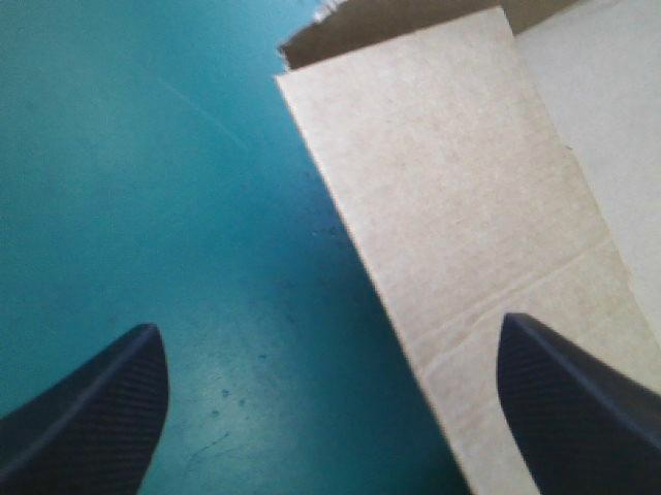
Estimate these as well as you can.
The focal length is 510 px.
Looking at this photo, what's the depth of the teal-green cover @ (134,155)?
Roughly 29.3 centimetres from the viewpoint.

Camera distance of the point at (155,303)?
About 29.7 centimetres.

